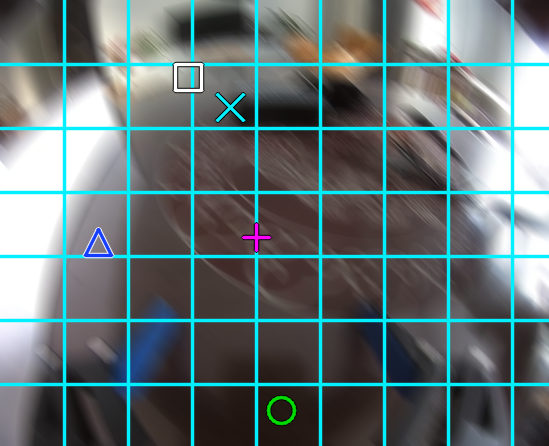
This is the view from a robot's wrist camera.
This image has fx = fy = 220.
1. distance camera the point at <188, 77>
86.6 inches
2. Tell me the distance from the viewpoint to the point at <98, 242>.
5.7 inches
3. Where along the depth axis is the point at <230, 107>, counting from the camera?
11.6 inches
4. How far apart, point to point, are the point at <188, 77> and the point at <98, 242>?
113.6 inches
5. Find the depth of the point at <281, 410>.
3.3 inches
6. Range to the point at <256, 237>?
5.9 inches
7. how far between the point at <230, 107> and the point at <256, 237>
9.3 inches
